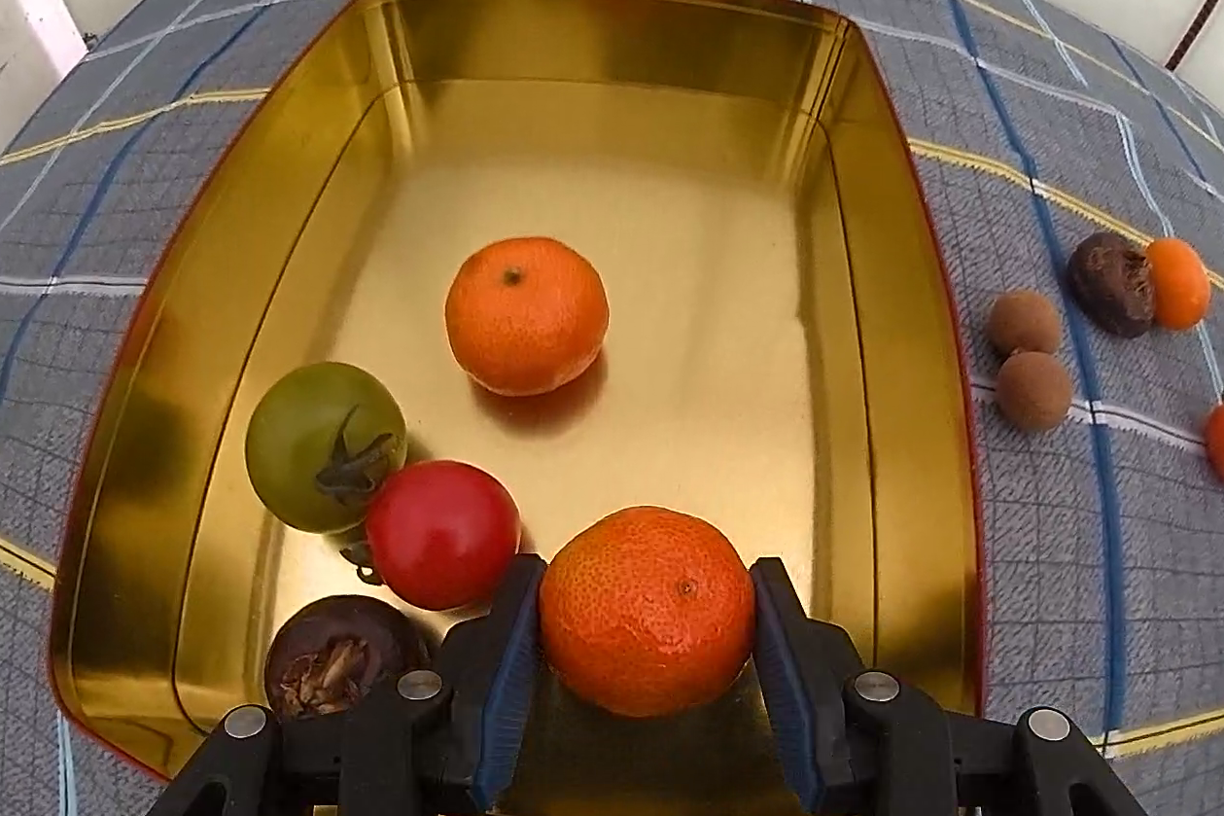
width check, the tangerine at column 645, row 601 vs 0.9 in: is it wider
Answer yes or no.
Yes.

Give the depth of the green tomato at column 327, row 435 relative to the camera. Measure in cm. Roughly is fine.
11 cm.

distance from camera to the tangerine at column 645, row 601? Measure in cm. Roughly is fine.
9 cm.

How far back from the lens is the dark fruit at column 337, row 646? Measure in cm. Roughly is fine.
10 cm.

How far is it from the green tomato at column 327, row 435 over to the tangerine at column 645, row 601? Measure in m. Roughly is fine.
0.07 m.

